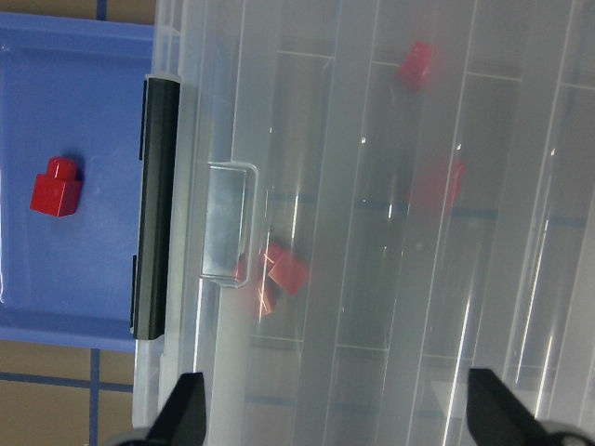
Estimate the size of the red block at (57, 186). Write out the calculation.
Physical size ≈ 6.0 cm
Edges: (50, 215), (65, 158)
Size in pixels = √((65 - 50)² + (215 - 158)²) = 59 px
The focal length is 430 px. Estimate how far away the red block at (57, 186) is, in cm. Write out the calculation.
Distance = focal length × physical size / size in pixels = 430 × 6.0 / 59 = 43.7 cm
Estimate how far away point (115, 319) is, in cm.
47.6
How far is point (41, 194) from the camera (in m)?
0.432
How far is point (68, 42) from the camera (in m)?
0.418
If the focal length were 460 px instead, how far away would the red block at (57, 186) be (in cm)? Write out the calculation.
Distance = focal length × physical size / size in pixels = 460 × 6.0 / 59 = 46.8 cm
